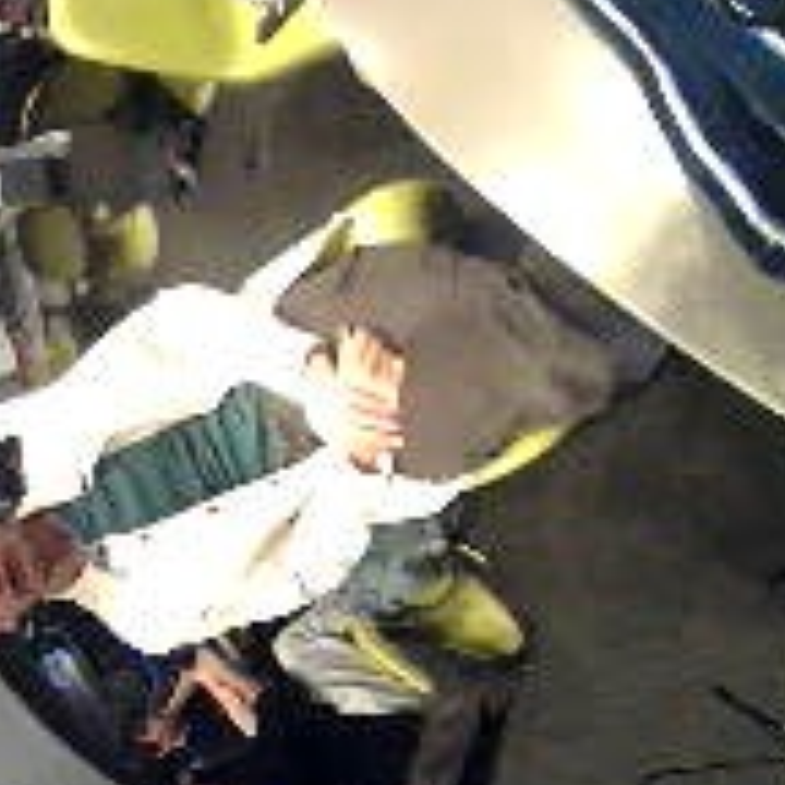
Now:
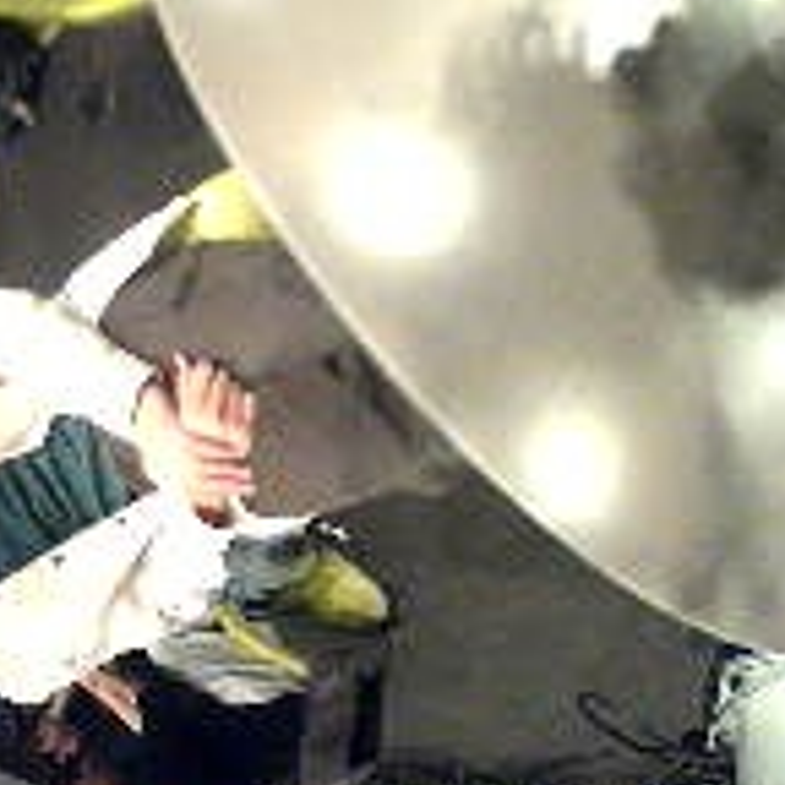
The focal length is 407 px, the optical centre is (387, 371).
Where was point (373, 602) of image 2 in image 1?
[506, 635]
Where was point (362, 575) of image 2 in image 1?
[498, 607]
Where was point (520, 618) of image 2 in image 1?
[660, 661]
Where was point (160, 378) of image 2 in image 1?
[325, 347]
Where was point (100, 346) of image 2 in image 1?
[273, 322]
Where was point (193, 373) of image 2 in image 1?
[355, 341]
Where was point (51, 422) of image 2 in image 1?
[225, 392]
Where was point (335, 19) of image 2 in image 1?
[446, 19]
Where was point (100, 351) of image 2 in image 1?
[273, 325]
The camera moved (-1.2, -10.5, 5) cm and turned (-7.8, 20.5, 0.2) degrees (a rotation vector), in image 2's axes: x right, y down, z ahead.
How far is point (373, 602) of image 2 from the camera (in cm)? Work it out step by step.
Match in image 1: (506, 635)
Lens distortion: too large to triangulate
Depth ≈ 136.5 cm
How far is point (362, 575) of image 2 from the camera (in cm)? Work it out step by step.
Match in image 1: (498, 607)
Lens distortion: too large to triangulate
Depth ≈ 136.3 cm
